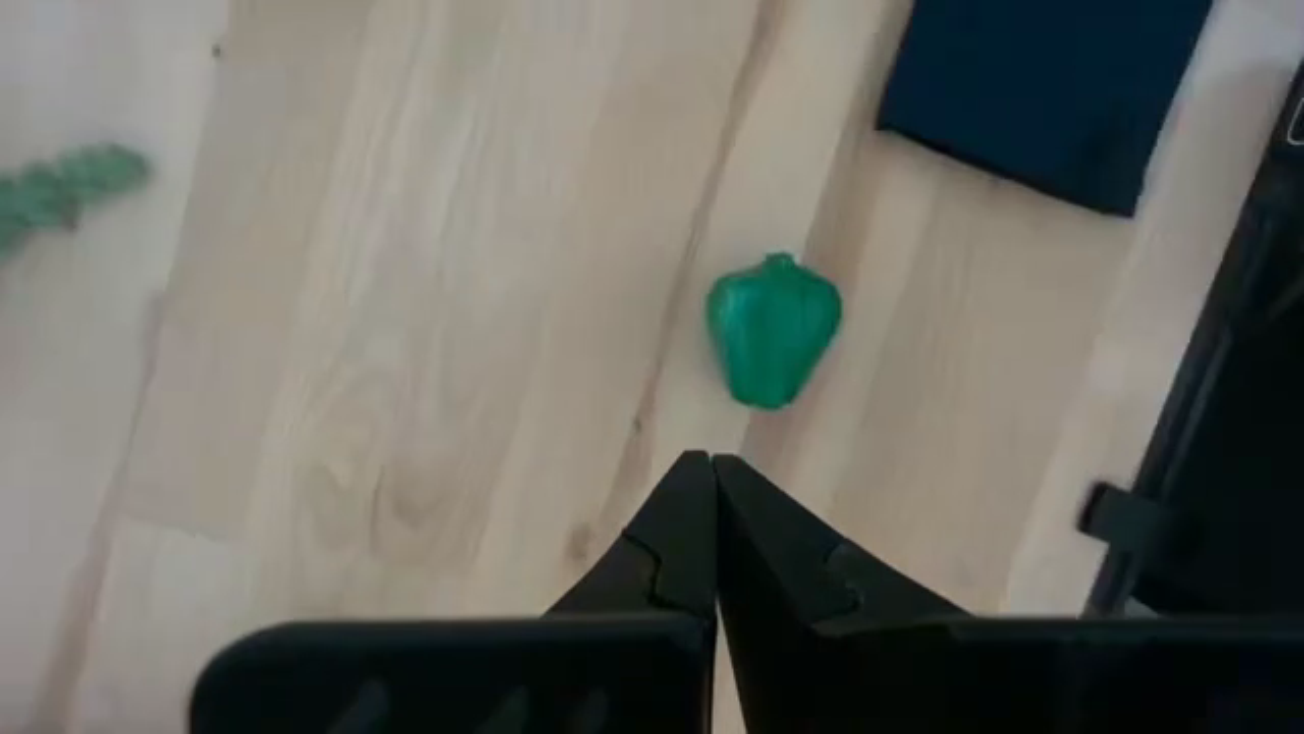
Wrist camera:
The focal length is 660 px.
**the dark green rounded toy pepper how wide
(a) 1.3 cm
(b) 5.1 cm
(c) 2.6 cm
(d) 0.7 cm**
b

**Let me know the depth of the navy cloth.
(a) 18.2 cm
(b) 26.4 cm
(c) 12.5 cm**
b

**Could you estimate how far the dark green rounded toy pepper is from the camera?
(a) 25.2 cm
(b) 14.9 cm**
a

